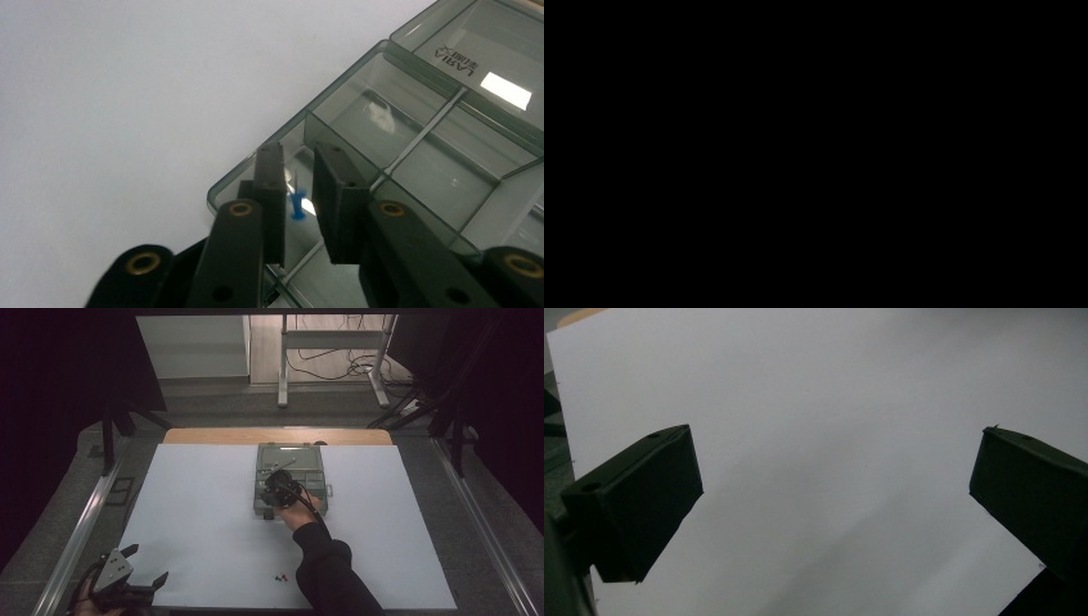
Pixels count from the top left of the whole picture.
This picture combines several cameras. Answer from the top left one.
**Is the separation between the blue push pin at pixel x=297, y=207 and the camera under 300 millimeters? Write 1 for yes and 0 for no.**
1

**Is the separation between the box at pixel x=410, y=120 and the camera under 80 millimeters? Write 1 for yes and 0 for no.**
0

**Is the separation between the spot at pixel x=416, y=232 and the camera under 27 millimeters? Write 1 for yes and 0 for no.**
0

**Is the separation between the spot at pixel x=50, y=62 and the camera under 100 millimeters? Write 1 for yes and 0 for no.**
0

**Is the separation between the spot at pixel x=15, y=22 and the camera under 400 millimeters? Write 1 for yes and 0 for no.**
1

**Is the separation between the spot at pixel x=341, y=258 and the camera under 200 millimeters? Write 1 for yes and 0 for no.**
1

